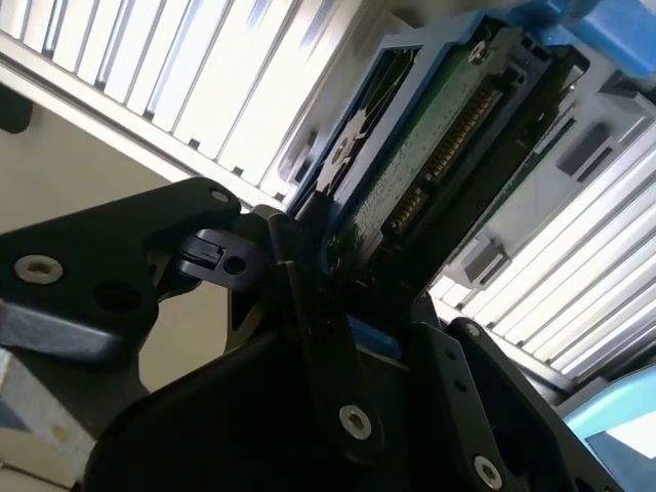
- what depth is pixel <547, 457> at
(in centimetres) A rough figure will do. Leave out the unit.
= 8
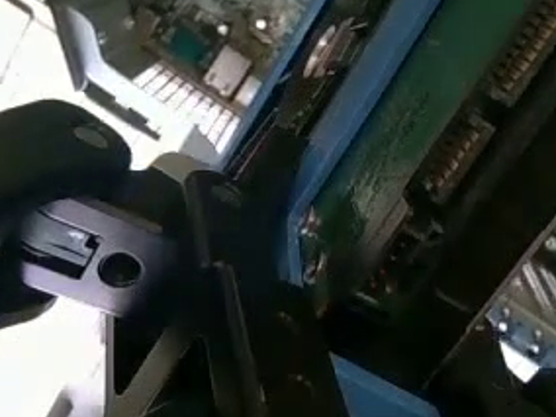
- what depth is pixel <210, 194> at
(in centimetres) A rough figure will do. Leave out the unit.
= 12
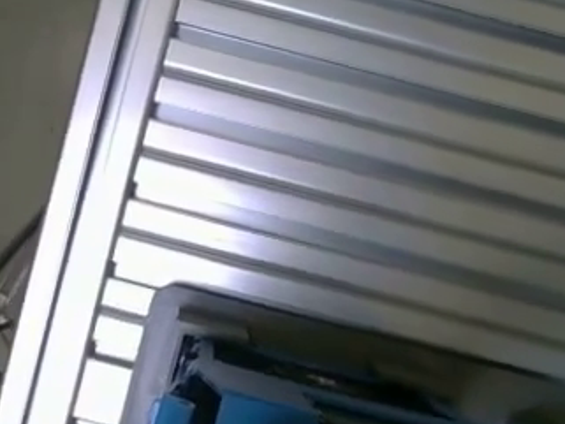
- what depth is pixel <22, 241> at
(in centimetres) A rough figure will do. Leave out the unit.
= 112
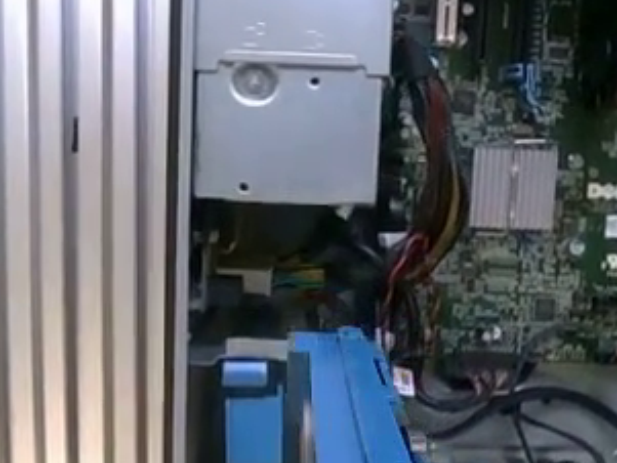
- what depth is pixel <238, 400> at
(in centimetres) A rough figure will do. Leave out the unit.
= 29
